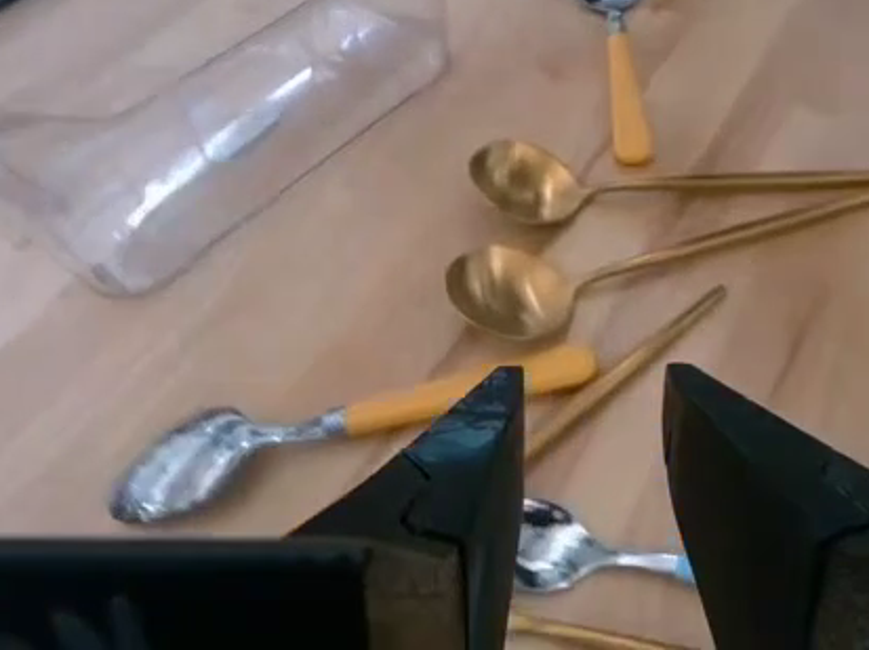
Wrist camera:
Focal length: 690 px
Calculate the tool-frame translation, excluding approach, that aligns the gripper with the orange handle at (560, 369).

Shift 0.004 m to the right and 0.064 m down.

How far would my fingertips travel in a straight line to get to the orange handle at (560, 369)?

0.147 m in a straight line.

